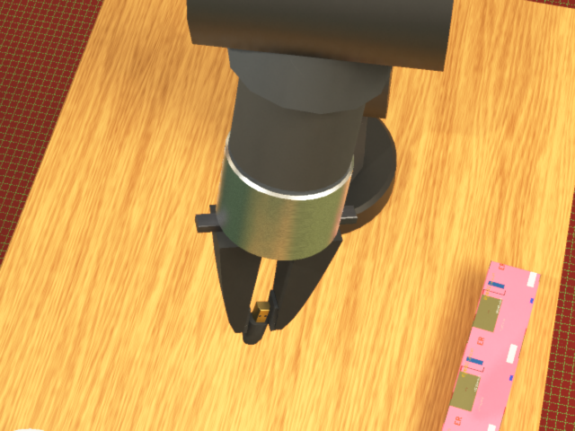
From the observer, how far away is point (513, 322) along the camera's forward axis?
47.91 inches

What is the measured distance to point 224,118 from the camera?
1.381 m

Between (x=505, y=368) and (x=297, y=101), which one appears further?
(x=505, y=368)

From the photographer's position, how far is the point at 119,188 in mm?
1338

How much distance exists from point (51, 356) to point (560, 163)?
0.509 metres

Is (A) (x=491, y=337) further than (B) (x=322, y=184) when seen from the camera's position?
Yes

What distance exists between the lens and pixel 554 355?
227.3 cm

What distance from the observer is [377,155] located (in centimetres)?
131.4

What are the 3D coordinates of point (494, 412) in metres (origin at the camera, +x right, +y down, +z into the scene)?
(0.171, 0.163, 1.173)

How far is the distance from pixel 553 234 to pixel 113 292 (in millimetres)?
408

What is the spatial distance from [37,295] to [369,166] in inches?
12.80

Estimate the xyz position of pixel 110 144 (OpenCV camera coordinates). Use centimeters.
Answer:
(-17.1, -6.9, 136.5)

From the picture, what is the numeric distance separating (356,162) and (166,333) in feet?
0.753

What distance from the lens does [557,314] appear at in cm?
231.1

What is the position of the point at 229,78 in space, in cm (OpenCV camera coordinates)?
(-5.8, -13.6, 140.6)

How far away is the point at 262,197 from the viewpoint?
0.748 metres

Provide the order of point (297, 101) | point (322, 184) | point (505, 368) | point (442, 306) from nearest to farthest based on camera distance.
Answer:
1. point (297, 101)
2. point (322, 184)
3. point (505, 368)
4. point (442, 306)

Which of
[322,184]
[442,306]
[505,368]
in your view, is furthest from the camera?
[442,306]

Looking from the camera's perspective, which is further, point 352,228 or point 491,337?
point 352,228

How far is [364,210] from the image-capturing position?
1288mm

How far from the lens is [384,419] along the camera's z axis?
3.979ft

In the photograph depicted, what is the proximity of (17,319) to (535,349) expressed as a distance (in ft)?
1.509

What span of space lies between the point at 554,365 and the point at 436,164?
3.276 feet
